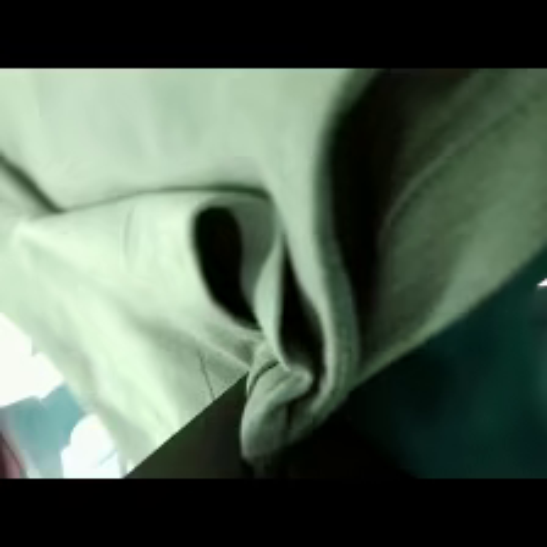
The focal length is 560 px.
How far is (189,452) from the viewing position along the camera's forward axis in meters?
0.114

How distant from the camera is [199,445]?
11.6 cm

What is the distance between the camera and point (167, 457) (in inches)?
4.44
